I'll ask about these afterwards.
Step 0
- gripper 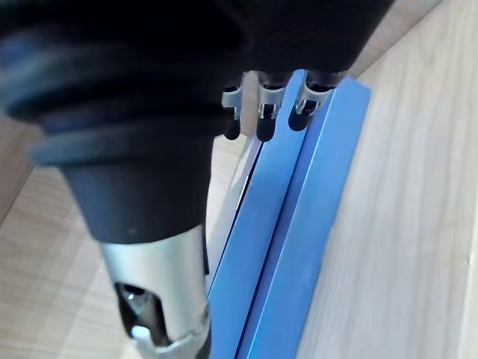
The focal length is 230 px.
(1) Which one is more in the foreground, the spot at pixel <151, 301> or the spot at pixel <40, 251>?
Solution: Should be the spot at pixel <151, 301>.
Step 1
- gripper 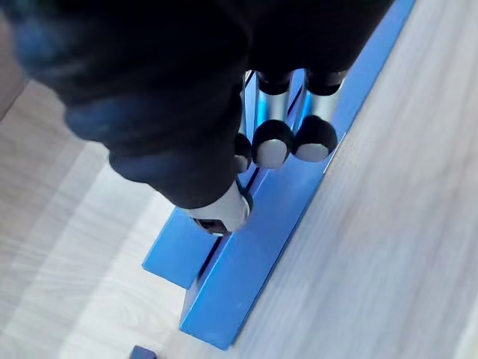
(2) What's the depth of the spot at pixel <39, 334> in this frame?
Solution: About 12.9 inches.
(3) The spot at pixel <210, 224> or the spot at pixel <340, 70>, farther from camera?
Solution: The spot at pixel <210, 224>, I'd say.
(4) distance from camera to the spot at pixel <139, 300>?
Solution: 14.0 inches.
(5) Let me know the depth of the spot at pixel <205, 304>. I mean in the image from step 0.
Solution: Close to 3.7 inches.
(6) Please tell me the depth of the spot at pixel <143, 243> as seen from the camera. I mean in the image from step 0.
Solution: Looks like 2.9 inches.
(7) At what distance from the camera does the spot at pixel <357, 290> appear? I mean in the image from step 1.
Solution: I'd estimate 4.7 inches.
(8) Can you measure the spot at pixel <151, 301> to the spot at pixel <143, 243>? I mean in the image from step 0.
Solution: That's roughly 0.8 inches.
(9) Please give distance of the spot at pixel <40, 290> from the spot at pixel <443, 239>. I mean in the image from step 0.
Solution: Estimated: 17.7 inches.
